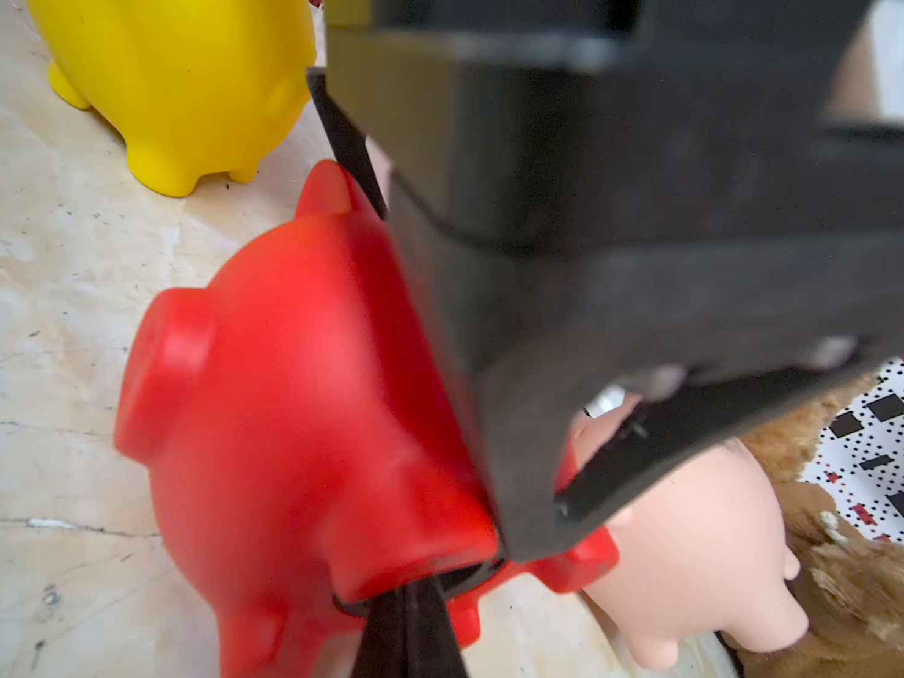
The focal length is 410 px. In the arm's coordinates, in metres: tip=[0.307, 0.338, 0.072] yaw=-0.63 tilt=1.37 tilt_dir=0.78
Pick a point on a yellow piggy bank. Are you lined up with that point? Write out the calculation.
Yellow piggy bank: pixel (187, 70)
Going straight down, the gripper lands at: (403, 594)
Gap right in the picture ≈ -0.111 m
Gap up in the picture ≈ 0.144 m
Picture right, in the arm's axes = (cos(yaw), sin(yaw)) = (cos(-0.63), sin(-0.63)) = (0.808, -0.589)
Picture up, in the arm's axes = (-sin(yaw), cos(yaw)) = (0.589, 0.808)
Move = gap right × picture right + gap up × picture up = -0.111 × (0.808, -0.589) + 0.144 × (0.589, 0.808) = (-0.005, 0.182) m
Goal = tip + move = (0.307, 0.338) + (-0.005, 0.182) = (0.302, 0.520) m
Distance to move = √((-0.005)² + 0.182²) = 0.182 m
Lined up (within 0.02 m)? 0.182 ≥ 0.02, so no
